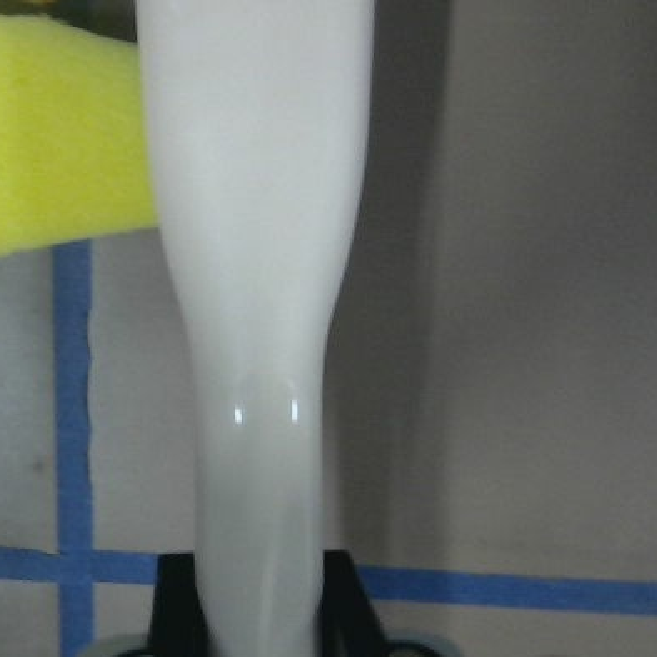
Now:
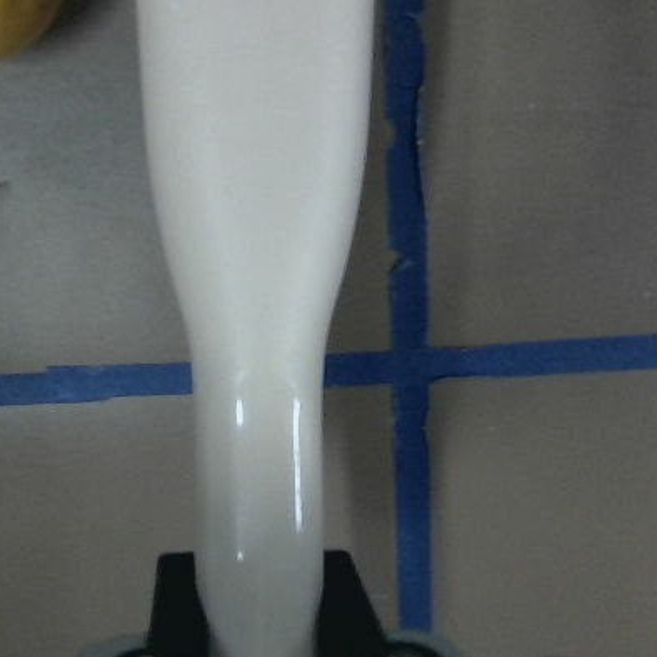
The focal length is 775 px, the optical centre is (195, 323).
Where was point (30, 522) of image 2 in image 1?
out of view
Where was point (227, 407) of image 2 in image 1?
moved
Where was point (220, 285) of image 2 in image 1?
moved
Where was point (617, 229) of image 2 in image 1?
out of view
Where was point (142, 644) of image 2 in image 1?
on the gripper
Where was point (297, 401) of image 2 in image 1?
moved
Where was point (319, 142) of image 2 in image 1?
moved
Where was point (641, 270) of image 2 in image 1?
out of view
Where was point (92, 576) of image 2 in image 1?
out of view
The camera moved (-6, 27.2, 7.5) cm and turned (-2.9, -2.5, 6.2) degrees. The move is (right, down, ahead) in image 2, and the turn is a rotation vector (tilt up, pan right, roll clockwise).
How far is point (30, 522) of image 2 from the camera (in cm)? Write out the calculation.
In image 1: out of view, so can't triangulate
Depth ~ 23.6 cm
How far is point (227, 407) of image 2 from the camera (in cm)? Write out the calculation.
In image 1: it moved, so can't triangulate
Depth ~ 13.6 cm
